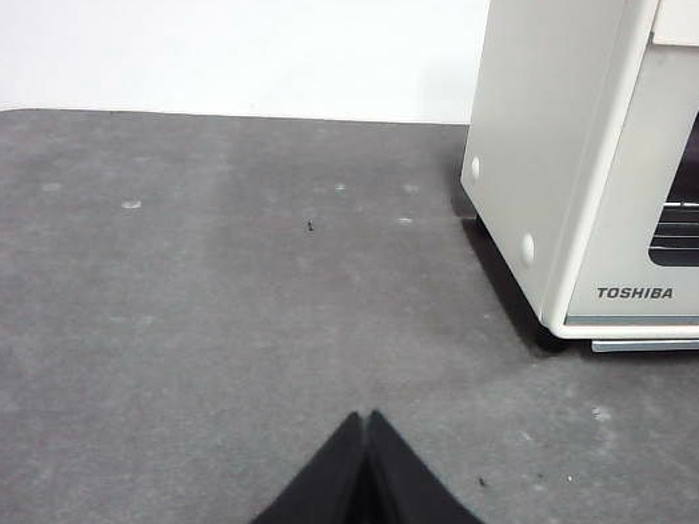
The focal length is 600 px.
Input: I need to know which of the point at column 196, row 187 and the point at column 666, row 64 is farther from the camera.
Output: point at column 196, row 187
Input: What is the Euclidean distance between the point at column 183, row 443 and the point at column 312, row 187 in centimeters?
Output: 31.3
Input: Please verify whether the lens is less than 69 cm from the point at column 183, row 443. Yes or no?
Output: yes
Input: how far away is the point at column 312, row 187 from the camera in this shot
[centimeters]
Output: 55.0
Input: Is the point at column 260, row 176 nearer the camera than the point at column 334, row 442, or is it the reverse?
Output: point at column 334, row 442
